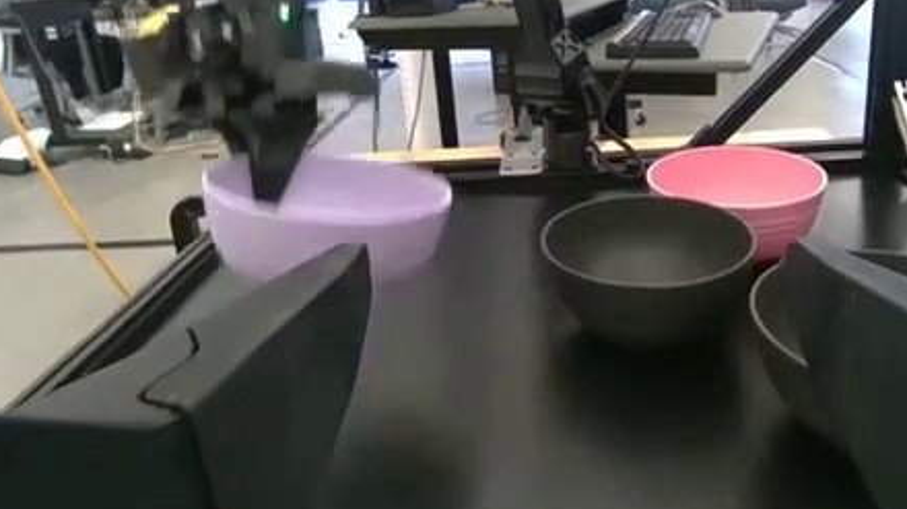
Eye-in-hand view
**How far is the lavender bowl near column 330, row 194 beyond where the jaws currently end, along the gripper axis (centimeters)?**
It's 33.1 cm.

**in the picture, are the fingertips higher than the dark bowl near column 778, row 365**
Yes.

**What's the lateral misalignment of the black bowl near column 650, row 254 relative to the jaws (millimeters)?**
Estimate: 91 mm right.

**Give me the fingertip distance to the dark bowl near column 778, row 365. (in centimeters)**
I'd put it at 28.4 cm.

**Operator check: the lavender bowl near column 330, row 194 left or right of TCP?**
Easy: left.

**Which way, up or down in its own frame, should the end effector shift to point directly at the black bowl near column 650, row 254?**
You'd move down.

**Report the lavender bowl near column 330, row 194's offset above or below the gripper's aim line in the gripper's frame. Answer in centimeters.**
Go 12.7 cm down.

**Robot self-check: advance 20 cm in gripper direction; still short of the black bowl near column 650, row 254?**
Yes

